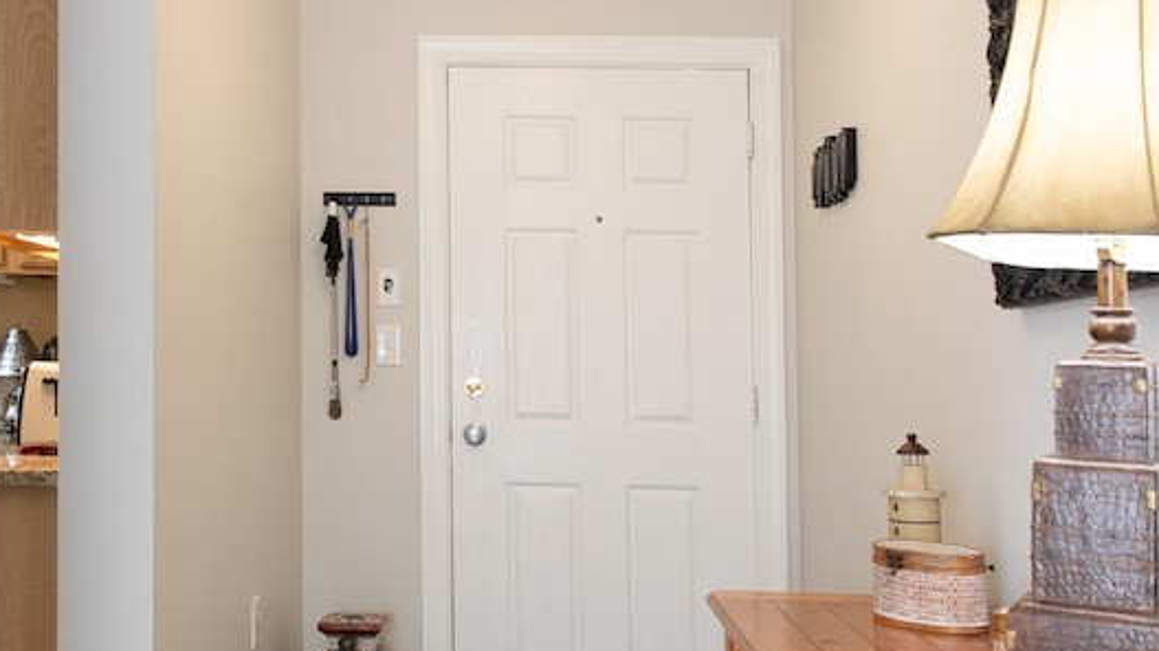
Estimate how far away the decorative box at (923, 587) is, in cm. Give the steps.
Edges: (871, 587), (989, 587)
True span: about 17.4 cm
Span in the image = 989 - 871 = 118 px
Focal length: about 1310 px
Depth = focal length * true span / span in the image = 1310 * 17.4 / 118 = 193.2 cm
